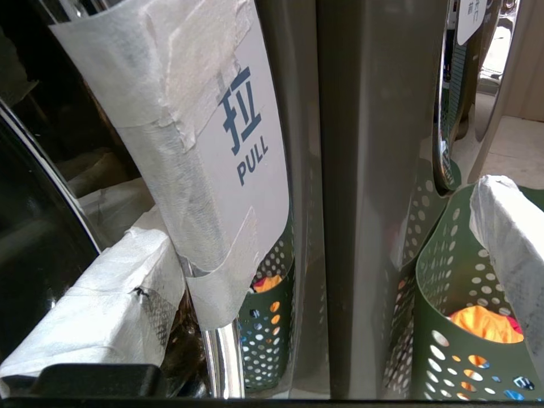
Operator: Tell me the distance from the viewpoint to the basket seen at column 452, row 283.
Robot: About 56.5 centimetres.
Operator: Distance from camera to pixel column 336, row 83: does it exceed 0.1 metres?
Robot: yes
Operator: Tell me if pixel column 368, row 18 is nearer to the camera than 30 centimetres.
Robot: yes
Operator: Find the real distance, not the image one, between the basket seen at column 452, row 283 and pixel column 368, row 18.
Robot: About 49.4 centimetres apart.
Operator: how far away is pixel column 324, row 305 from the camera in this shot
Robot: 31.8 centimetres from the camera.
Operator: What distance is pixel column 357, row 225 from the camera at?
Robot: Roughly 27.8 centimetres.
